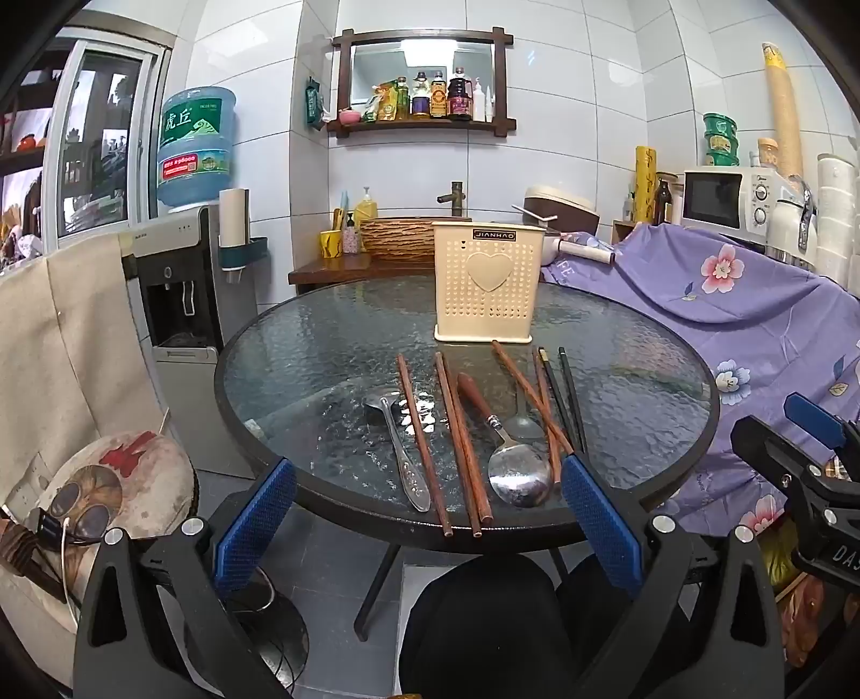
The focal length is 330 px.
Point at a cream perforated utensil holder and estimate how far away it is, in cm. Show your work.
Pixel: (488, 283)
Edges: (436, 281), (537, 283)
Span in the image = sqrt((537 - 436)^2 + (283 - 281)^2) = 101 px
Real span: about 13.1 cm
Depth = focal length * real span / span in the image = 330 * 13.1 / 101 = 42.8 cm
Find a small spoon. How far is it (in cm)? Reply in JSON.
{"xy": [522, 425], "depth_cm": 26.1}
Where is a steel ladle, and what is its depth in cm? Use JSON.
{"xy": [394, 439], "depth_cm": 25.4}
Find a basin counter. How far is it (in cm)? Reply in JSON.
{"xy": [397, 242], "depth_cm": 96.2}
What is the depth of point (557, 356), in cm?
41.1
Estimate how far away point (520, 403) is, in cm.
31.1
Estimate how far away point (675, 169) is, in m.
0.927
